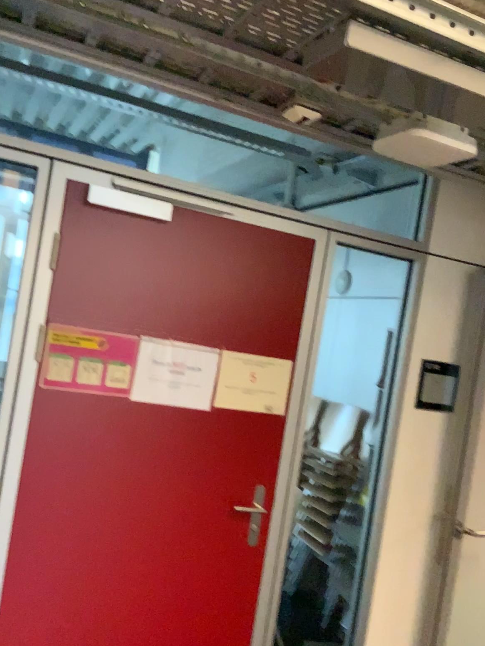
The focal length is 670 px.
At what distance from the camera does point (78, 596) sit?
226 cm

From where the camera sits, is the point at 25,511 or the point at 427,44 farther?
the point at 25,511

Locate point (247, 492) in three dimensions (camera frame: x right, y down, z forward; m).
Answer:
(0.02, 0.64, 2.50)

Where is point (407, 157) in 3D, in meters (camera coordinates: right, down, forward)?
(0.45, -0.45, 1.82)

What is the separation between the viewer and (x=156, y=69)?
175 cm

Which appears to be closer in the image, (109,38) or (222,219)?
(109,38)

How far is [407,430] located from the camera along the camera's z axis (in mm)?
2758

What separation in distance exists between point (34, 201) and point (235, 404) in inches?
38.8

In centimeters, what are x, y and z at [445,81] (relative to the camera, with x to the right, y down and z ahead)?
(41, -49, 136)

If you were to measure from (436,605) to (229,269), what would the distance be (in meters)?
1.61

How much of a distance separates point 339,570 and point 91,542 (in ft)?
7.62

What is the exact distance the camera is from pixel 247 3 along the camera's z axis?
1.31m

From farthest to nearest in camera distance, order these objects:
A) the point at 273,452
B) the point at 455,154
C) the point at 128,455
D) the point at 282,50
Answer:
the point at 273,452
the point at 128,455
the point at 455,154
the point at 282,50

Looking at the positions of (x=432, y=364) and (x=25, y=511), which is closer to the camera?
(x=25, y=511)

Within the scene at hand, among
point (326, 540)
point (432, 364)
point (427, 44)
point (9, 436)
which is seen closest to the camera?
point (427, 44)

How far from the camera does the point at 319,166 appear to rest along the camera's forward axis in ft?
13.6

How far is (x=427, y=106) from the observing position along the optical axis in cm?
148

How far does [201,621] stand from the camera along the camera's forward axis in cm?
244

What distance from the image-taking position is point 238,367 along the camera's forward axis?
2459mm

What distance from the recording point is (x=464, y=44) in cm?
133

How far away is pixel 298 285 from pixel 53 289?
0.90 meters

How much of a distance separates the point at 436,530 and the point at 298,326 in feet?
3.50

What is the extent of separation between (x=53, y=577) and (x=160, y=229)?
122 centimetres
